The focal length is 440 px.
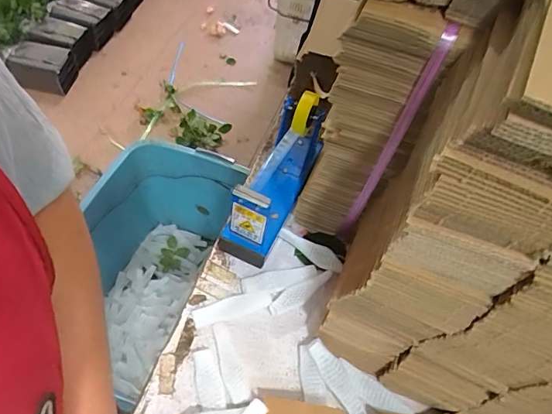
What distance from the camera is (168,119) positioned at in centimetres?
190.5

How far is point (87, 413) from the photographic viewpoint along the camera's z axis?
0.280 m

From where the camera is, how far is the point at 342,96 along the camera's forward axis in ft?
1.355

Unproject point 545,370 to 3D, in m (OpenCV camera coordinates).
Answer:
(0.200, 0.122, 0.340)

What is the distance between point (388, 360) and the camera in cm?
44.2

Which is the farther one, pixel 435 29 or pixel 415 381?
pixel 415 381

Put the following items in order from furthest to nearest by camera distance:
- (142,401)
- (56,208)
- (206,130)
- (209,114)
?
(209,114), (206,130), (142,401), (56,208)

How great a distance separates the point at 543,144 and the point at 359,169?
0.809 ft

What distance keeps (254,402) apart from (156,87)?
184.2 cm

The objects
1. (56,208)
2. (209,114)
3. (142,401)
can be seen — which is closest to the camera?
(56,208)

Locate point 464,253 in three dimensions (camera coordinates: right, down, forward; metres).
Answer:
(0.121, 0.030, 0.293)

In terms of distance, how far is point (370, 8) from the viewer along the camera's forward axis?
356 mm

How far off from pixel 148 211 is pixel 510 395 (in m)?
1.263

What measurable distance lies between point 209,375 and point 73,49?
1.871 m

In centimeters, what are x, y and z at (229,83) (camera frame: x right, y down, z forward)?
(-22.7, -59.4, 214.6)

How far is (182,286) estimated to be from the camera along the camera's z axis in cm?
136.7

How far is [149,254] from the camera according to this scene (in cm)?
140.1

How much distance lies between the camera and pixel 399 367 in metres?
0.432

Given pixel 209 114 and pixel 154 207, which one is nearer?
pixel 154 207

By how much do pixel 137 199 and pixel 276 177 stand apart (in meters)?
0.966

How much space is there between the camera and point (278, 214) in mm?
549

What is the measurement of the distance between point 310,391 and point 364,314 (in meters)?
0.123

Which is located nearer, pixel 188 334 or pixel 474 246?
pixel 474 246
